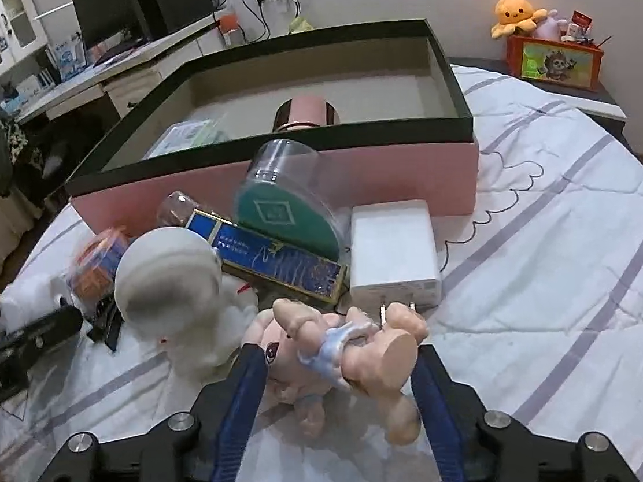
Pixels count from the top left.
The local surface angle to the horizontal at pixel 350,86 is 2°.
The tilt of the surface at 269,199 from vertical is 1°.
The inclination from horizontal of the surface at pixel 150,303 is 72°.
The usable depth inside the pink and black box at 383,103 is 5.3 cm.
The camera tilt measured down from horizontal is 44°.
